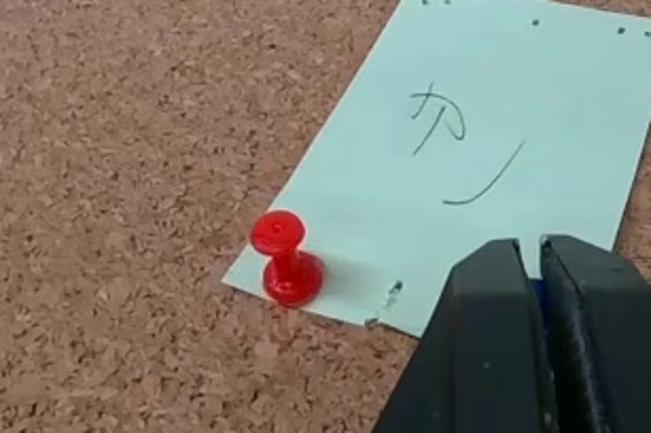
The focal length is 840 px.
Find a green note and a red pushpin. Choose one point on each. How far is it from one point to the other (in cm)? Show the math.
Green note: pixel (482, 147), depth ≈ 13.4 cm
Red pushpin: pixel (283, 260), depth ≈ 11.0 cm
Offset across the image ≈ 3.2 cm
Depth offset = 13.4 − 11.0 = 2.4 cm
Straight-line distance = √(offset across the image² + depth offset²) = √(3.2² + 2.4²) = 4.0 cm
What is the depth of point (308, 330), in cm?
11.2
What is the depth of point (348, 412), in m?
0.104
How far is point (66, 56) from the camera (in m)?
0.152
